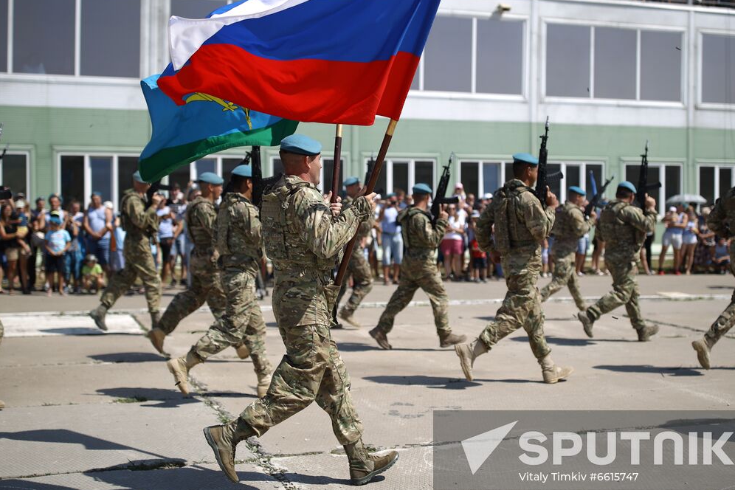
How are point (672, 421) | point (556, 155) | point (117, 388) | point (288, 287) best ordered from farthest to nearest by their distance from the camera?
1. point (556, 155)
2. point (117, 388)
3. point (672, 421)
4. point (288, 287)

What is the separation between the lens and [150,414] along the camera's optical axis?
6512mm

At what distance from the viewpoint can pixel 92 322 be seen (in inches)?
451

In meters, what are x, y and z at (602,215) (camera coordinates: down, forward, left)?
(-0.36, 10.46, -2.91)

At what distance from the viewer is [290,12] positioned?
526 cm

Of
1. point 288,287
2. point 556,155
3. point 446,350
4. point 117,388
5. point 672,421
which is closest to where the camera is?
point 288,287

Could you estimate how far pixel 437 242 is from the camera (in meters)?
9.71

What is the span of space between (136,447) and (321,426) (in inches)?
50.1

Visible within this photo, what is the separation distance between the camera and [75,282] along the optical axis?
15306mm

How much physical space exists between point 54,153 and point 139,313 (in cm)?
889

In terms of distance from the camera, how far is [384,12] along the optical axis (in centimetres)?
520

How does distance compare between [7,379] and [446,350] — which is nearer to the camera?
[7,379]

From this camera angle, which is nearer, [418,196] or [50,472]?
[50,472]

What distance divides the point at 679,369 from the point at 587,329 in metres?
1.90

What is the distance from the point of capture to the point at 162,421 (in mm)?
6320

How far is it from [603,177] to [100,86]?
518 inches

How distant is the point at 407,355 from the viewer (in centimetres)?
918

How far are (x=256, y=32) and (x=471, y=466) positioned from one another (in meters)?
2.94

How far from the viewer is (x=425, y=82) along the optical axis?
2187 cm

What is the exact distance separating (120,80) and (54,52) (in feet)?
5.06

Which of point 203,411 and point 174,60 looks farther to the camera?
point 203,411

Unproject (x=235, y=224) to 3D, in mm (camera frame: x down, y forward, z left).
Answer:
(-179, 7491, 1147)

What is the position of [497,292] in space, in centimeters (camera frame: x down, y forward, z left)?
(86, 1545, -235)
